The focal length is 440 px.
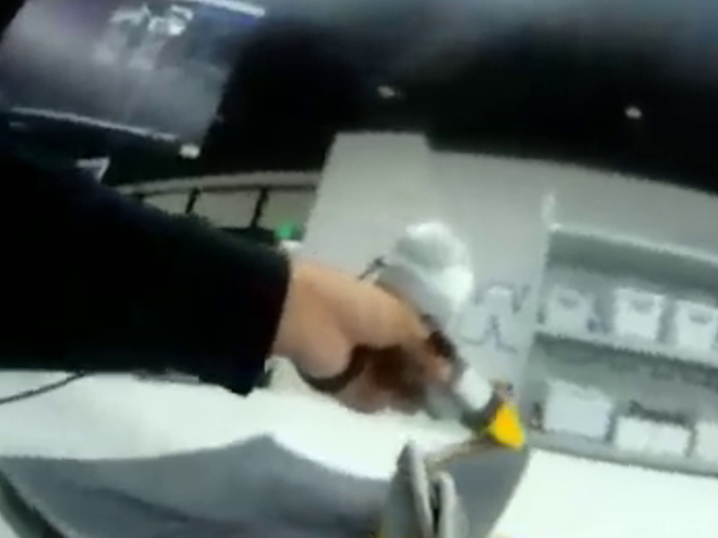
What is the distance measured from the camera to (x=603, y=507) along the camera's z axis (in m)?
0.454

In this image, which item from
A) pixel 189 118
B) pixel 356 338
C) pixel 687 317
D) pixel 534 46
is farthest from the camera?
pixel 534 46

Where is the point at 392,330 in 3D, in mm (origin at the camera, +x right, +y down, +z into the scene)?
(25, 45, 324)

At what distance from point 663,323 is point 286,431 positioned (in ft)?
7.252

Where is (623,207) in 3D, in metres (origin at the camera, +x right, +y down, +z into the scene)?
(1.848, -0.507, 2.711)

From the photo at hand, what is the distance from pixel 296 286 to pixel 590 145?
3.279 metres

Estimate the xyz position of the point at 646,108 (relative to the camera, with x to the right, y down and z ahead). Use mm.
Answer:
(1879, -1204, 2405)

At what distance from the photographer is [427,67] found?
2.897m

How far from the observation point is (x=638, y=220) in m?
2.657

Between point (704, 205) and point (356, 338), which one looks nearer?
point (356, 338)

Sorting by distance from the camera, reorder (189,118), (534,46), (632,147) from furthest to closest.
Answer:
(632,147) > (534,46) > (189,118)

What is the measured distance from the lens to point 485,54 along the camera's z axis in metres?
2.614

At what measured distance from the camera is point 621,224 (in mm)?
2689

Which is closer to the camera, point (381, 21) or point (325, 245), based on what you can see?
point (381, 21)

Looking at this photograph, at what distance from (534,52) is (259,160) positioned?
288.2 cm

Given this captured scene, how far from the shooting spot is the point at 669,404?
7.272ft

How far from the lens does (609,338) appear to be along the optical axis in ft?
6.498

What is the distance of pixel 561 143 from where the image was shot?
9.702 feet

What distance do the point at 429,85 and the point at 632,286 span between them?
2055 mm

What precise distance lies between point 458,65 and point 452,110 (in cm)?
48.4

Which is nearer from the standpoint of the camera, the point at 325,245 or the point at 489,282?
the point at 489,282

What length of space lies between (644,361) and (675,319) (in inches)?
22.11

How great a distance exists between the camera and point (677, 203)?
2579 mm
